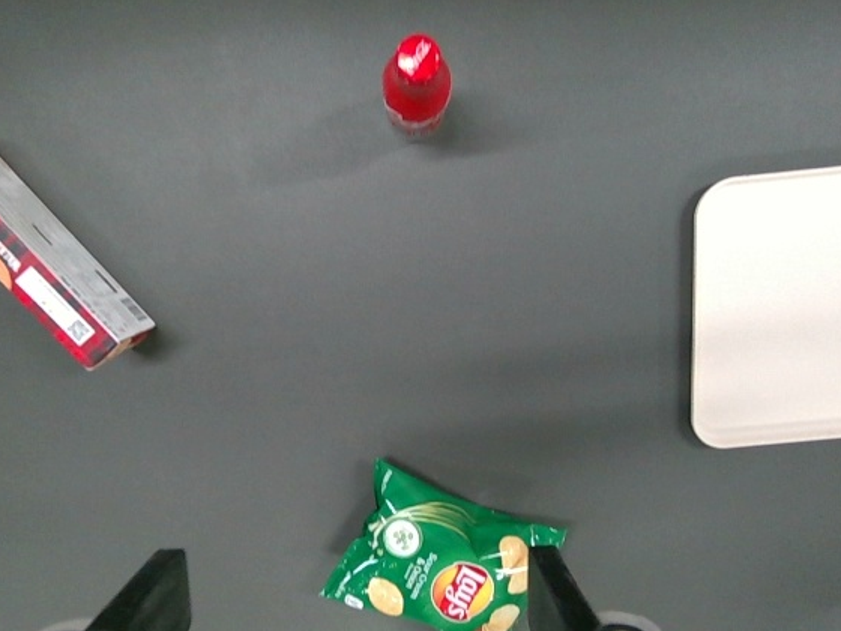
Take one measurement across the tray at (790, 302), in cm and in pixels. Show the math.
Real size ≈ 26.1 cm
Edges: (781, 173), (781, 443)
Size in pixels = 443 - 173 = 270 px
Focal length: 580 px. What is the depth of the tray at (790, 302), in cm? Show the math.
Depth = focal length · real size / size in pixels = 580 · 26.1 / 270 = 56.1 cm
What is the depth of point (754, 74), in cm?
51.2
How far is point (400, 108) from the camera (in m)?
0.437
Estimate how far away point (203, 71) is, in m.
0.520
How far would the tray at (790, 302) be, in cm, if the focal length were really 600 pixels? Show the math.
Depth = focal length · real size / size in pixels = 600 · 26.1 / 270 = 58.0 cm
